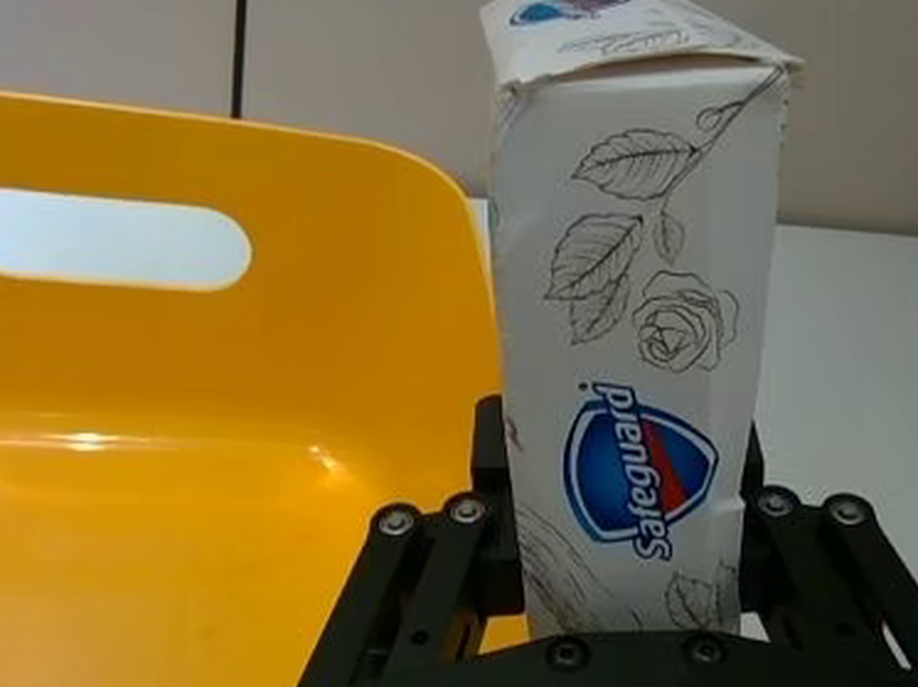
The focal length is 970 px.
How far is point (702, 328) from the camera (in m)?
0.12
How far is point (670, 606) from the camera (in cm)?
13.8
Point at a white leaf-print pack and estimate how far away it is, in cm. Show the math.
Pixel: (636, 306)
Edge pixels: (499, 307), (767, 304)
Apparent span = √((767 - 499)² + (307 - 304)²) = 268 px
Physical span ≈ 3.2 cm
Depth = focal length · physical span / apparent span = 970 · 3.2 / 268 = 11.6 cm
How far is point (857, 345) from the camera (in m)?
0.47
